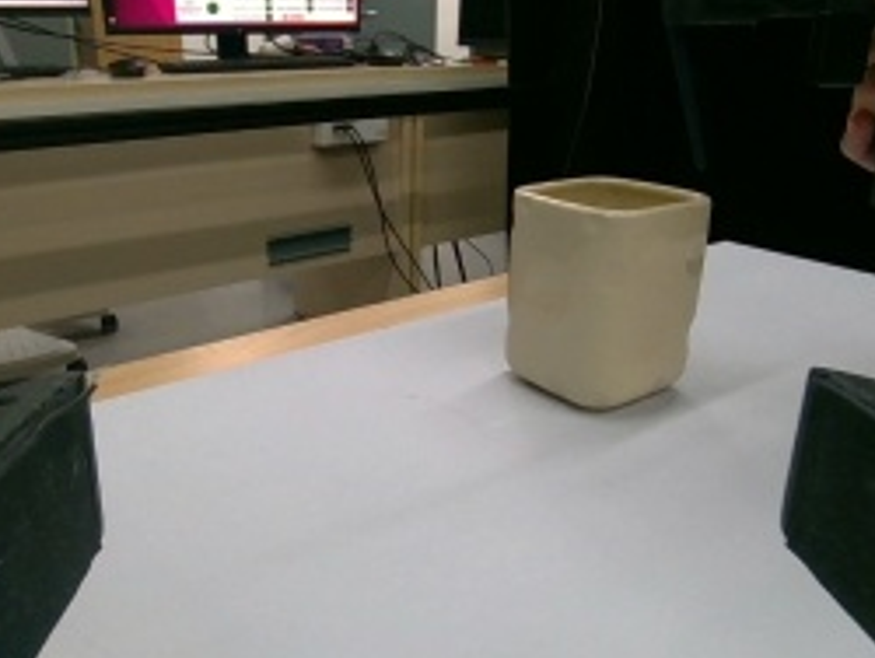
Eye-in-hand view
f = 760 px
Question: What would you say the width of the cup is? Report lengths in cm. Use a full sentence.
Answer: In reality, the cup is 9.7 centimeters wide.

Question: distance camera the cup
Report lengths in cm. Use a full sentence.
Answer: The range from the camera to the cup is 35.7 centimeters.

